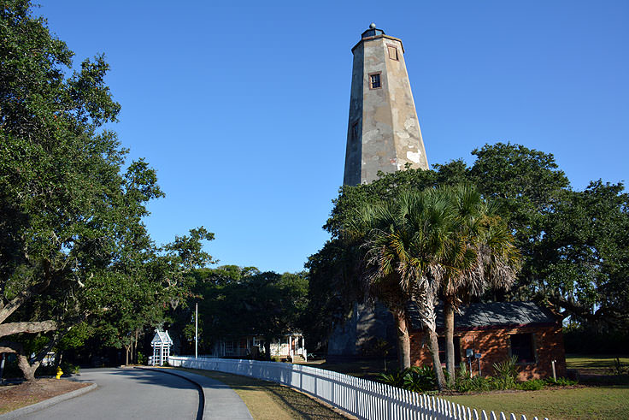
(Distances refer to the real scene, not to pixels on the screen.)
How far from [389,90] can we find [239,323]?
26588 millimetres

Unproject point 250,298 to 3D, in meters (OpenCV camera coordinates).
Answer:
(-6.56, 9.06, 48.94)

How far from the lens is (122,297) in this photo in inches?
658

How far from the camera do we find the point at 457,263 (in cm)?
1491

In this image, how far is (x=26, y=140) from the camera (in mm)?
13375

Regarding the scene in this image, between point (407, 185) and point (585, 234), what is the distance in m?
9.70

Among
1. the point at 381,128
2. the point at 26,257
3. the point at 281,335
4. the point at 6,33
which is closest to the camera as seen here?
the point at 6,33

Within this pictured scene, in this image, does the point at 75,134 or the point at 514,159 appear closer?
the point at 75,134

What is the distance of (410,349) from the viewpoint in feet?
68.4

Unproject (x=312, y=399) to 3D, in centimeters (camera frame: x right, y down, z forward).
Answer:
(-7, 592, 1482)

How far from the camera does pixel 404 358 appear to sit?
57.0ft

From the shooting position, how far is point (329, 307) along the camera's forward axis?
28703mm

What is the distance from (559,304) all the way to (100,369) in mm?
33610

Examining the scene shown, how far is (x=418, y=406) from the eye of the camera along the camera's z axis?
8.10m

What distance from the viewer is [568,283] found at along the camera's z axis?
17578 millimetres

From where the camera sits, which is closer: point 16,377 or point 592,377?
point 592,377

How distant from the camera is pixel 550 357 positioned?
66.4 ft

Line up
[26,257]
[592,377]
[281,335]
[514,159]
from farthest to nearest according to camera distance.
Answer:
[281,335]
[514,159]
[592,377]
[26,257]

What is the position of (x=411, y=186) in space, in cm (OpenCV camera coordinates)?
(532, -127, 2606)

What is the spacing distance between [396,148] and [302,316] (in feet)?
47.2

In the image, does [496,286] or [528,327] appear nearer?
[496,286]

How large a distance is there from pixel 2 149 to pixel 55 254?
494 centimetres

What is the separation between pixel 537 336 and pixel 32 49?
835 inches
